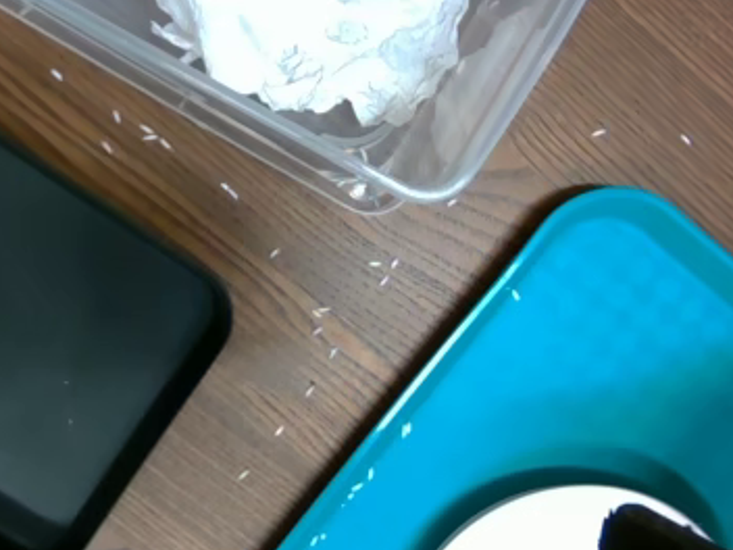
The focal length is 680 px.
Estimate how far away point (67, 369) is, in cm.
33.7
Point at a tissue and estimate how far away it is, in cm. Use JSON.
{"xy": [311, 1], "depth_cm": 30.3}
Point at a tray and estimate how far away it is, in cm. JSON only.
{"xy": [621, 365], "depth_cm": 35.3}
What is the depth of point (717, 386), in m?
0.357
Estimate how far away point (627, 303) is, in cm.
35.0
